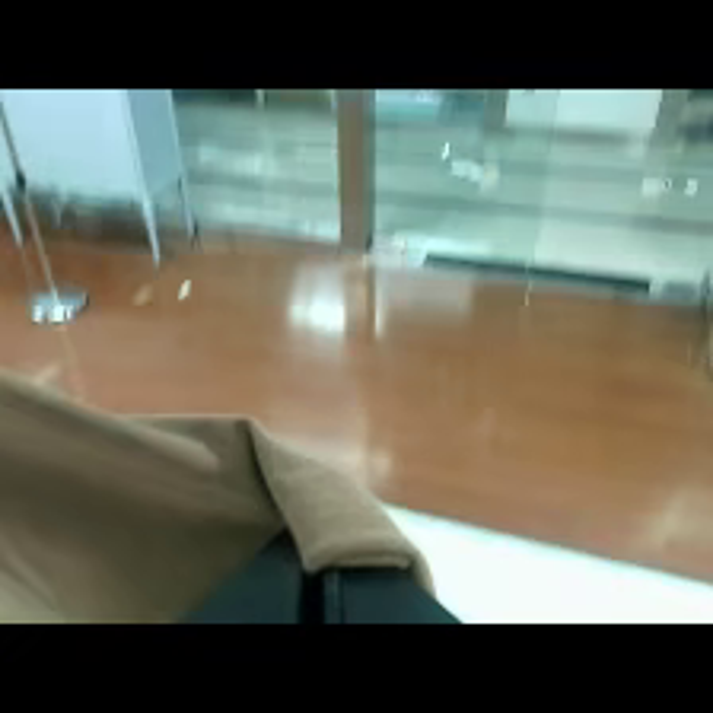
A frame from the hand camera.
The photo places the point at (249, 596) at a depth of 14.2 cm.
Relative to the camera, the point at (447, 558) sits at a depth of 92.0 cm.
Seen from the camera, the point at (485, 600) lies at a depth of 86.8 cm.
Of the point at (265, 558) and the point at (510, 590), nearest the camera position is the point at (265, 558).
